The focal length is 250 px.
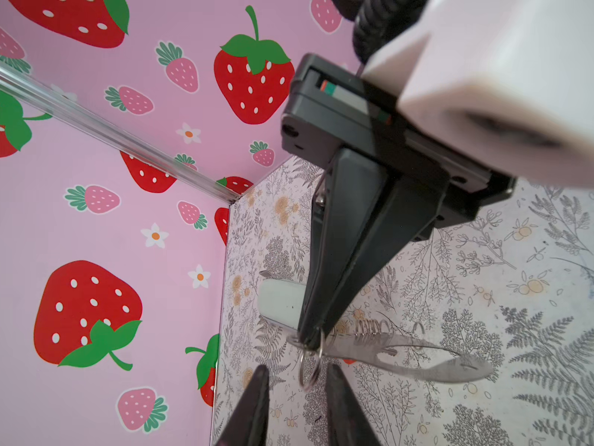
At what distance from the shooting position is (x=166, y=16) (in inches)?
18.26

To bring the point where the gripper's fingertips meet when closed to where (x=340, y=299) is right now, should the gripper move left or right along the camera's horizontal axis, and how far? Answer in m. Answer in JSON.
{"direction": "right", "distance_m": 0.019}

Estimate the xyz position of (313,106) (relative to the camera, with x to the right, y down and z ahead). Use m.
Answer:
(0.006, -0.041, 0.097)

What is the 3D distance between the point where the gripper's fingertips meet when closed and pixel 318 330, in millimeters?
22

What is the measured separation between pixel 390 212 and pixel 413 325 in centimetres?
28.6

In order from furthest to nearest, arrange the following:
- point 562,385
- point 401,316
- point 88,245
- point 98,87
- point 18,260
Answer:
point 98,87
point 88,245
point 18,260
point 401,316
point 562,385

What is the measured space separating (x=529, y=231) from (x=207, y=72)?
607 millimetres

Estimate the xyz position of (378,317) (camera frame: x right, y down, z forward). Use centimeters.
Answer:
(11.9, 13.1, 35.9)

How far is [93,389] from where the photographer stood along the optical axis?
17.37 inches

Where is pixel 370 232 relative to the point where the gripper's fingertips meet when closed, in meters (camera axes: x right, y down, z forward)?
(0.030, -0.051, 0.009)

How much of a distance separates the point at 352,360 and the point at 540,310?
0.229m

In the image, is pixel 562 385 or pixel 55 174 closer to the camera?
pixel 562 385

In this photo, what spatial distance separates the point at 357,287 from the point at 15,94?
786 millimetres

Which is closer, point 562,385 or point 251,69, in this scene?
point 562,385

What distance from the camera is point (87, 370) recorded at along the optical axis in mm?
444

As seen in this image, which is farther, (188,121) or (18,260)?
(188,121)

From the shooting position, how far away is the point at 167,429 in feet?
1.612

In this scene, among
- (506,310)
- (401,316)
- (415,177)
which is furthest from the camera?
(401,316)

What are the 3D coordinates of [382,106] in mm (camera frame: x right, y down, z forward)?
(34, -43, 101)

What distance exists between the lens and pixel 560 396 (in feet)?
0.724

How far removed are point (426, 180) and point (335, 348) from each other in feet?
1.155

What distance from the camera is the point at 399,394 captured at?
30.7cm

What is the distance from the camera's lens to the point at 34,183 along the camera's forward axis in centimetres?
49.9

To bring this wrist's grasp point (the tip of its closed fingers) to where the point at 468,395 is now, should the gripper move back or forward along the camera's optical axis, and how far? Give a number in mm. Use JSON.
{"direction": "forward", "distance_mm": 171}

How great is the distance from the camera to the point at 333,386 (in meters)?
0.078

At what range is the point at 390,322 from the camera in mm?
345

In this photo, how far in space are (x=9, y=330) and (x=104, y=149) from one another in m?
0.400
